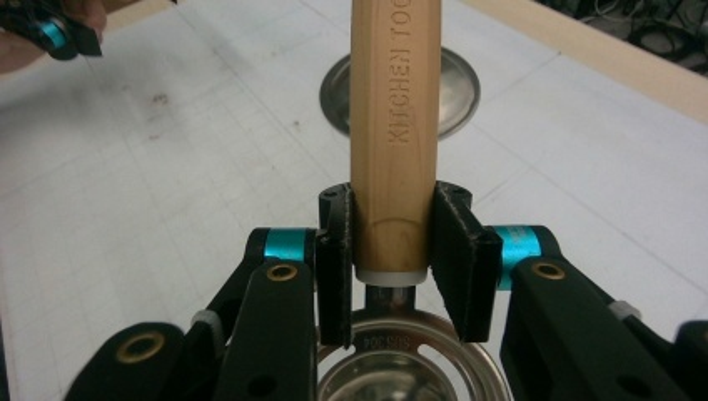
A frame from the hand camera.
[request] Looking at this photo, is the surface at (x=616, y=219) farther from the camera than the metal bowl at (x=456, y=92)?
[reply] no
[request] Looking at this photo, is the handle at (x=393, y=124) farther from the camera than the surface at (x=75, y=72)?
[reply] no
[request] Looking at this photo, is the surface at (x=279, y=249) farther from the camera than the surface at (x=321, y=146)?
[reply] no
[request] Looking at this photo, is the surface at (x=518, y=248) farther from the camera than the surface at (x=34, y=102)?
[reply] no
[request] dist the surface at (x=518, y=248) to the metal bowl at (x=456, y=92) (cm)?
[reply] 27.0 cm
[request] What's the camera depth reading for the surface at (x=49, y=314) (cm)?
[reply] 25.0 cm
[request] Work out how far the surface at (x=49, y=314) is from the handle at (x=393, y=124). (in cm)
[reply] 28.9 cm
